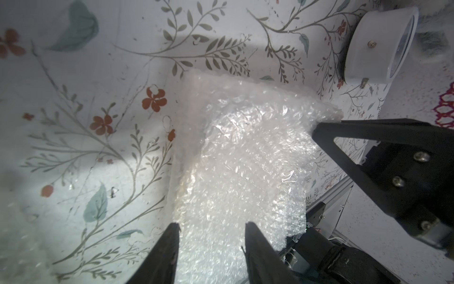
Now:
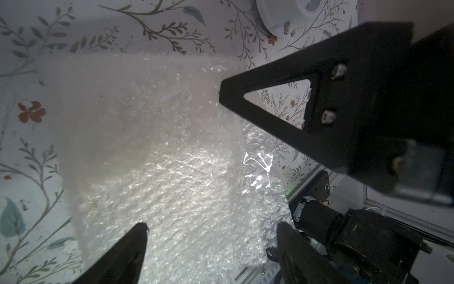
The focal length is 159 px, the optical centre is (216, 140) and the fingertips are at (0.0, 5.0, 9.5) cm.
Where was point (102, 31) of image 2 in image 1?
[239, 35]
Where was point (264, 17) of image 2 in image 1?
[349, 66]
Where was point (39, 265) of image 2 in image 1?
[103, 253]
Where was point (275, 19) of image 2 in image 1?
[357, 71]
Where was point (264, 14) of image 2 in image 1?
[350, 64]
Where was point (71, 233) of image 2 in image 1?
[140, 226]
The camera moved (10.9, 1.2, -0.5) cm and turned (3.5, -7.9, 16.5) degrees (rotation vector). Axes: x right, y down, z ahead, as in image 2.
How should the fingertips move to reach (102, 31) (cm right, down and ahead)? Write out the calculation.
Same point in image 1: (239, 35)
Lens distortion: small
Without the rotation = (239, 35) rotated by (-3.5, 7.9, -16.5) degrees = (231, 42)
Shift in x = 231 - 102 = 129 px
Pixels from centre = 231 - 216 = 15 px
Depth = (focal length * move right - pixels from centre * move ahead) / shift = (159 * 10.9 - 15 * (-0.5)) / 129 = (1733.1 - (-7.5)) / 129 = 1740.6 / 129 = 13.5 cm
Right of the camera ~ -9.6 cm
Down from the camera ~ -8.8 cm
Offset = (right, down, depth) - fingertips = (-9.6, -8.8, 13.5) - (0.0, 5.0, 9.5) = (-9.6, -13.8, 4.0) cm
Between the fingers? no
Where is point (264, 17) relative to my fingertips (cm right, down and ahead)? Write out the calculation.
Same point in image 1: (349, 66)
Lens distortion: small
Without the rotation = (349, 66) rotated by (-3.5, 7.9, -16.5) degrees = (356, 28)
Shift in x = 356 - 264 = 92 px
Pixels from centre = 356 - 216 = 140 px
Depth = (focal length * move right - pixels from centre * move ahead) / shift = (159 * 10.9 - 140 * (-0.5)) / 92 = (1733.1 - (-70)) / 92 = 1803.1 / 92 = 19.6 cm
Right of the camera ~ 6.1 cm
Down from the camera ~ -14.3 cm
Offset = (right, down, depth) - fingertips = (6.1, -14.3, 19.6) - (0.0, 5.0, 9.5) = (6.1, -19.3, 10.1) cm
Between the fingers? no
